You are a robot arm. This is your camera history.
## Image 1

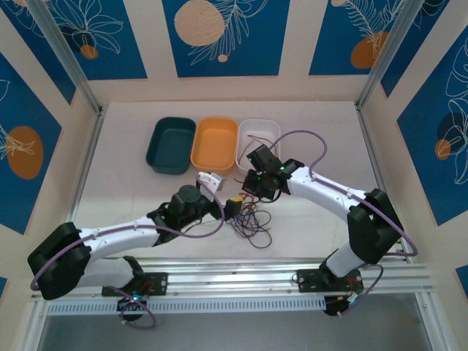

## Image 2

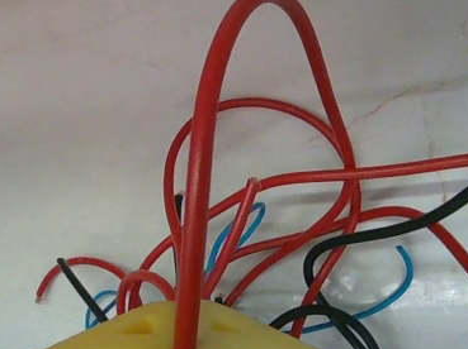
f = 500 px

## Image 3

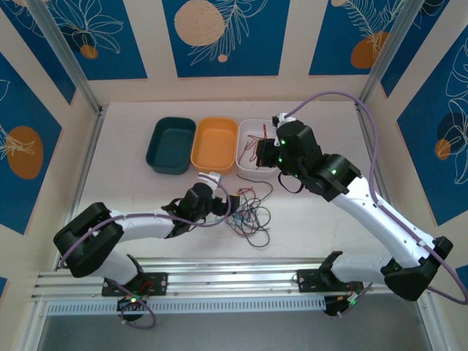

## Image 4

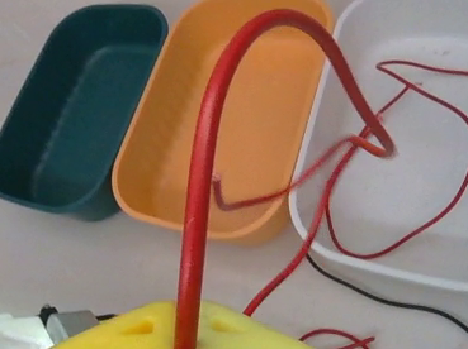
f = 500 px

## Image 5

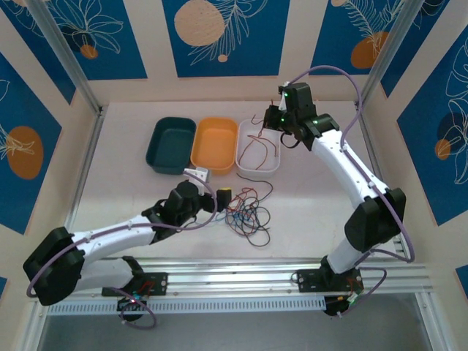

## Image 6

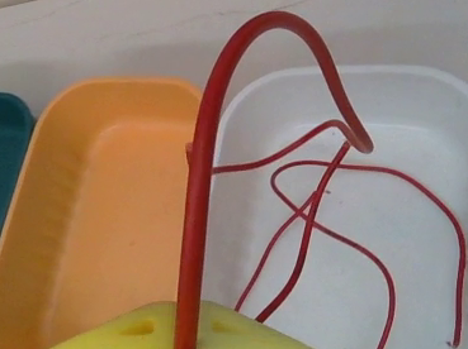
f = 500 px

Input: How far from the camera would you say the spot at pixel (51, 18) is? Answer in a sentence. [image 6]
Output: The depth of the spot at pixel (51, 18) is 0.529 m.
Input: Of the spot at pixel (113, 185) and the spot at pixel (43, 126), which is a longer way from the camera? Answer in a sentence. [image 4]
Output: Depth comparison of the spot at pixel (113, 185) and the spot at pixel (43, 126): the farther is the spot at pixel (43, 126).
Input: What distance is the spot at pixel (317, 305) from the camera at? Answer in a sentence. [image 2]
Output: The estimated depth of the spot at pixel (317, 305) from the camera is 0.173 m.
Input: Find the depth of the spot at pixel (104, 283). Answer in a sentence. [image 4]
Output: The depth at the spot at pixel (104, 283) is 0.477 m.
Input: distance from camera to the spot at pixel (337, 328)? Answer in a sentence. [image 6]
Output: The camera is separated from the spot at pixel (337, 328) by 0.338 m.
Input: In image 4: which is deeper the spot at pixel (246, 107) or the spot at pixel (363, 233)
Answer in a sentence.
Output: Between the spot at pixel (363, 233) and the spot at pixel (246, 107), the one that lies farther from the camera is the spot at pixel (246, 107).
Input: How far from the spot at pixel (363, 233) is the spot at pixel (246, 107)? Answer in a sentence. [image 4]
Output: The vector from the spot at pixel (246, 107) to the spot at pixel (363, 233) has a length of 0.169 m.
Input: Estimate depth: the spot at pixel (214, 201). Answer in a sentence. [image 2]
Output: The z-distance from the camera to the spot at pixel (214, 201) is 0.187 m.
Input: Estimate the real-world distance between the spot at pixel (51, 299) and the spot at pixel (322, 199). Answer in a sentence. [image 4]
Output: The spot at pixel (322, 199) lies at a distance from the spot at pixel (51, 299) of about 0.285 m.
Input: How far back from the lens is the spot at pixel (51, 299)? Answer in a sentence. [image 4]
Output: The camera's distance to the spot at pixel (51, 299) comes out to 0.490 m.
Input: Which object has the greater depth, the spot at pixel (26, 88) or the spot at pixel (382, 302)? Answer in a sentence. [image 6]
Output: Checking the spot at pixel (26, 88) against the spot at pixel (382, 302), the farther from the camera turns out to be the spot at pixel (26, 88).
